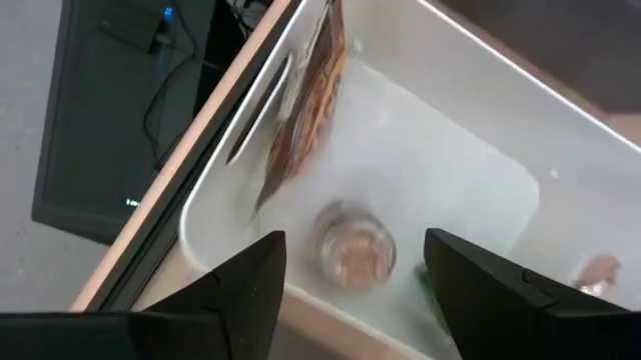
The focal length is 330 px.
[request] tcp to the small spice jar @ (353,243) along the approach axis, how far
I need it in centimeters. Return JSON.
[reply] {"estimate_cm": 3.4}
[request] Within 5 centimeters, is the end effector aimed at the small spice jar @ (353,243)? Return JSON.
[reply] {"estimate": true}
